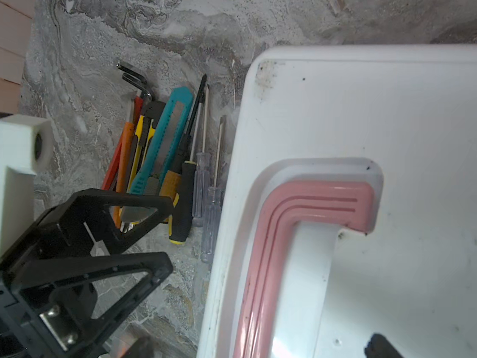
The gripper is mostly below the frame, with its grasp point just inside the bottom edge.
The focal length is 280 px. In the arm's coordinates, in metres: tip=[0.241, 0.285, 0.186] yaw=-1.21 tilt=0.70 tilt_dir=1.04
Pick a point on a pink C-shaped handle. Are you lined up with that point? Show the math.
Pink C-shaped handle: pixel (264, 276)
Spot straight below the gripper: (300, 305)
Offset right in the picture ≈ -0.018 m
Offset up in the picture ≈ 0.012 m
Picture right, in the arm's axes = (cos(yaw), sin(yaw)) = (cos(-1.21), sin(-1.21)) = (0.353, -0.936)
Picture up, in the arm's axes = (-sin(yaw), cos(yaw)) = (0.936, 0.353)
Move = offset right × picture right + offset up × picture up = -0.018 × (0.353, -0.936) + 0.012 × (0.936, 0.353) = (0.005, 0.021) m
Target = tip + move = (0.241, 0.285) + (0.005, 0.021) = (0.246, 0.306) m
Length of the move = √(0.005² + 0.021²) = 0.022 m
Lined up (within 0.02 m)? 0.022 ≥ 0.02, so no
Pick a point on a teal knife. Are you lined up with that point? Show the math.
Teal knife: pixel (163, 139)
Spot straight below the gripper: (300, 305)
Offset right in the picture ≈ -0.194 m
Offset up in the picture ≈ 0.118 m
Picture right, in the arm's axes = (cos(yaw), sin(yaw)) = (cos(-1.21), sin(-1.21)) = (0.353, -0.936)
Picture up, in the arm's axes = (-sin(yaw), cos(yaw)) = (0.936, 0.353)
Move = offset right × picture right + offset up × picture up = -0.194 × (0.353, -0.936) + 0.118 × (0.936, 0.353) = (0.042, 0.223) m
Target = tip + move = (0.241, 0.285) + (0.042, 0.223) = (0.283, 0.508) m
Length of the move = √(0.042² + 0.223²) = 0.227 m
Lined up (within 0.02 m)? 0.227 ≥ 0.02, so no
